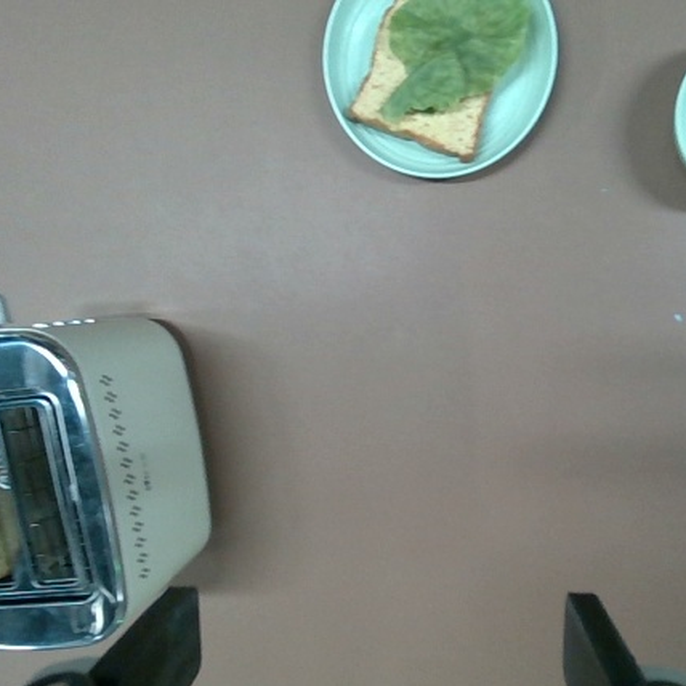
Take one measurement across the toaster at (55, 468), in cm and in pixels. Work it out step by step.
Physical span: about 25.0 cm
Opposite edges: (29, 325), (88, 644)
Span in the image = sqrt((88 - 29)^2 + (644 - 325)^2) = 324 px
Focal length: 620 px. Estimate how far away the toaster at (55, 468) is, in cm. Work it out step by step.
Depth = focal length * physical span / span in the image = 620 * 25.0 / 324 = 47.8 cm
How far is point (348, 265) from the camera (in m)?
0.583
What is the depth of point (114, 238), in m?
0.600
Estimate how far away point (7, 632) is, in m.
0.488
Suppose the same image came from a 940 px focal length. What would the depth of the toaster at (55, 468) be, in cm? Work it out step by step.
Depth = focal length * physical span / span in the image = 940 * 25.0 / 324 = 72.5 cm
